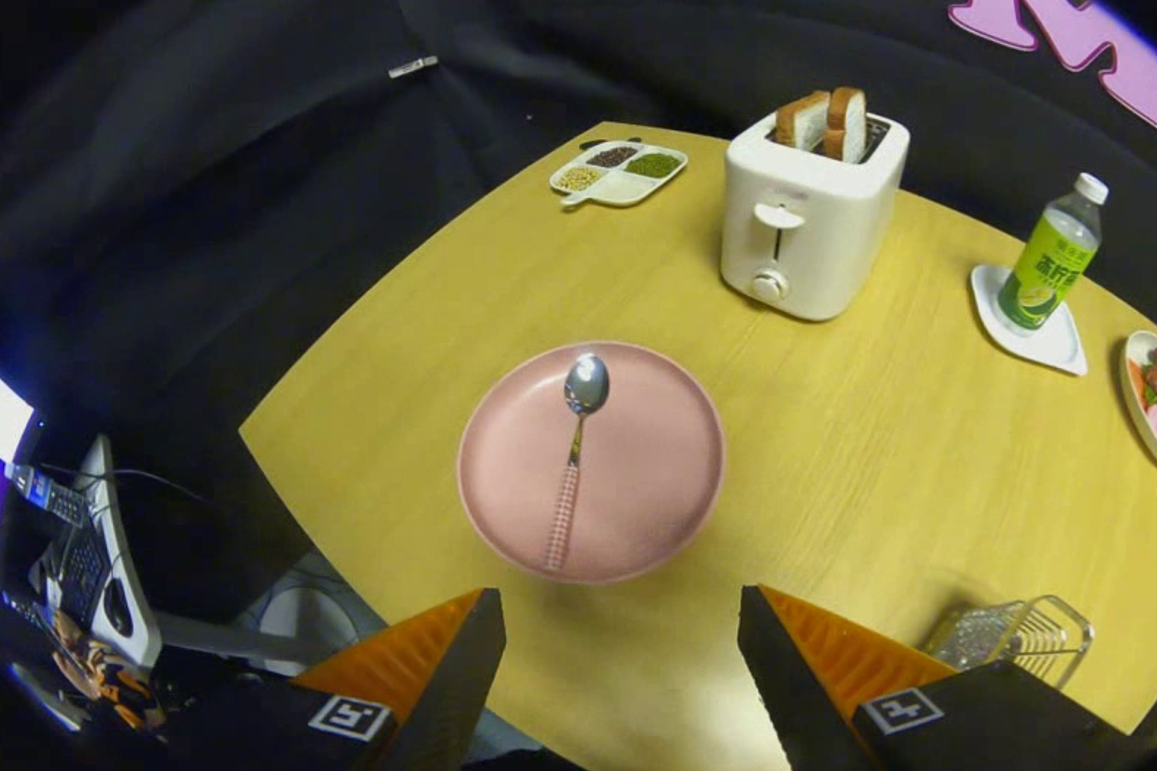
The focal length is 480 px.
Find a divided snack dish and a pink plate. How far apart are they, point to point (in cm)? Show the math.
Divided snack dish: at (616, 172), depth ≈ 58.7 cm
Pink plate: at (659, 482), depth ≈ 34.3 cm
Gap across the image ≈ 44.4 cm
Depth gap = 58.7 − 34.3 = 24.4 cm
Distance = √(gap across the image² + depth gap²) = √(44.4² + 24.4²) = 50.7 cm
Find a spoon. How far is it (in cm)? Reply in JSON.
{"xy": [574, 453], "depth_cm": 36.5}
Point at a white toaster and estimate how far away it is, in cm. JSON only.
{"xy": [813, 214], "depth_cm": 30.2}
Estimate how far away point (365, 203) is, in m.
0.797
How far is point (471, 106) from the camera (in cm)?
79.6
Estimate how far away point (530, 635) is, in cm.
29.8
